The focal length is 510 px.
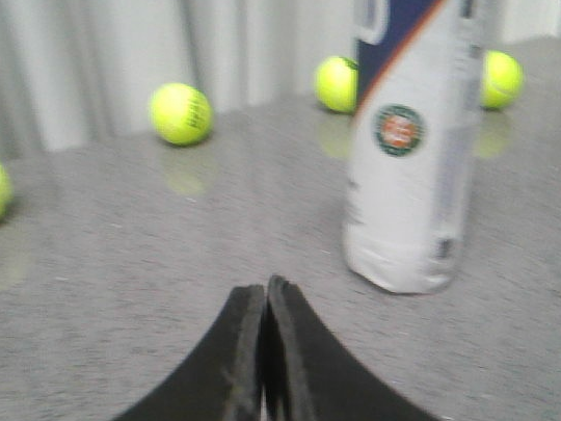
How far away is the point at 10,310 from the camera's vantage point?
0.338 meters

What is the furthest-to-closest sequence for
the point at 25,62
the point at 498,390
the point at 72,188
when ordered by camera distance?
the point at 25,62
the point at 72,188
the point at 498,390

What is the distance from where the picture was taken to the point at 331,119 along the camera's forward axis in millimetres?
620

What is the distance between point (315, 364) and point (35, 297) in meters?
0.319

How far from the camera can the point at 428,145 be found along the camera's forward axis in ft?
0.894

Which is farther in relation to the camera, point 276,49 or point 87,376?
point 276,49

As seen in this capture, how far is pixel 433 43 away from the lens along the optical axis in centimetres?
24.7

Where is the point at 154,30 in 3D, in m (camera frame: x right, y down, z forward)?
(-0.144, -0.204, 0.574)

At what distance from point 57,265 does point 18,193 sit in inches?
5.79

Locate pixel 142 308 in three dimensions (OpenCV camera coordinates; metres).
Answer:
(-0.090, 0.064, 0.334)

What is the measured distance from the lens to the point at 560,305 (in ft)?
1.057

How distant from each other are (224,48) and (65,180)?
25.8 centimetres

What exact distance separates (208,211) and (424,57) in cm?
24.4

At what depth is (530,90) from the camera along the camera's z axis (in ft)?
2.219

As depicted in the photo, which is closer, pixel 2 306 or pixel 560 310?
pixel 560 310

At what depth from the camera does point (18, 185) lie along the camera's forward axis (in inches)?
19.76

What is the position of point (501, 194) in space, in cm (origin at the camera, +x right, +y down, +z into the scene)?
(18.8, -1.3, 44.4)

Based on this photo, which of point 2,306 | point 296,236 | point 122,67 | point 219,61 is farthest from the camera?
point 219,61

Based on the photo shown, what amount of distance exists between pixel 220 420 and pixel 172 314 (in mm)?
273

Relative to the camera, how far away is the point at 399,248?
30.6cm

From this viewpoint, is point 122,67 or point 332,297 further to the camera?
point 122,67

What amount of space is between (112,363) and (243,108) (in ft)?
1.429

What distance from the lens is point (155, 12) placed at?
565 mm
